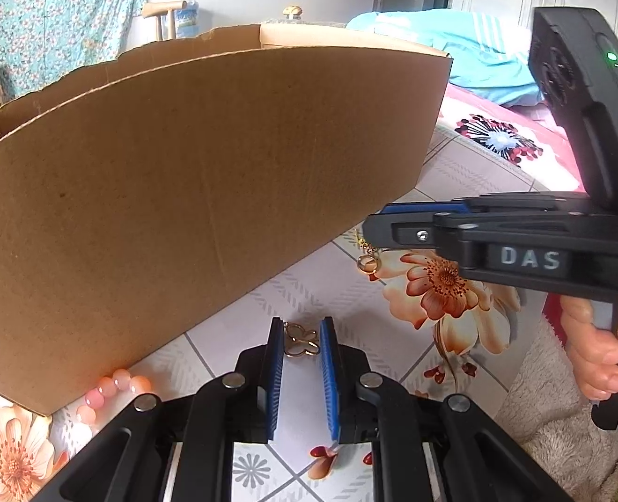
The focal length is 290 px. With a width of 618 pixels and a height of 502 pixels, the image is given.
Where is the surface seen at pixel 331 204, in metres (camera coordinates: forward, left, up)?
(0.146, -0.011, 0.024)

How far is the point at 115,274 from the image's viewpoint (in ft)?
0.253

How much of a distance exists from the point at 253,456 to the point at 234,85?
0.129 m

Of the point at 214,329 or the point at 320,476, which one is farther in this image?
the point at 214,329

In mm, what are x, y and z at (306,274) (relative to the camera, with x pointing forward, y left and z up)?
(156, 1, -13)

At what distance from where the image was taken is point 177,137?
0.066 metres

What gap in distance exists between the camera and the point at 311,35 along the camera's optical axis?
209mm

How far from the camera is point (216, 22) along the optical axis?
4.952ft

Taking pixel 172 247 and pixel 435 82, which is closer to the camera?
pixel 172 247

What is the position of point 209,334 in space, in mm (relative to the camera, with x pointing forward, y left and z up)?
(127, 48, -40)

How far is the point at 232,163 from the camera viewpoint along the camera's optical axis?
0.283 feet

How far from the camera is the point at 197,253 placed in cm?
10.0

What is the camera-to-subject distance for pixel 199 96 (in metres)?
0.063

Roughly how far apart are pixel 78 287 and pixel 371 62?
0.132 meters

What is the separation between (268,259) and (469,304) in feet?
0.385

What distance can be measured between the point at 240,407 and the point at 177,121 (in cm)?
7.8

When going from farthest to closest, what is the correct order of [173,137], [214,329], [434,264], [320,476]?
1. [434,264]
2. [214,329]
3. [320,476]
4. [173,137]

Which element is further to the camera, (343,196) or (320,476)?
(343,196)

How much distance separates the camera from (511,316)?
0.467 ft

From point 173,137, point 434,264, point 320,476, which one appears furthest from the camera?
point 434,264

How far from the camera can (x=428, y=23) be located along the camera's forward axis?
1.884 feet

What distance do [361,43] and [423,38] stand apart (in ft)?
1.661
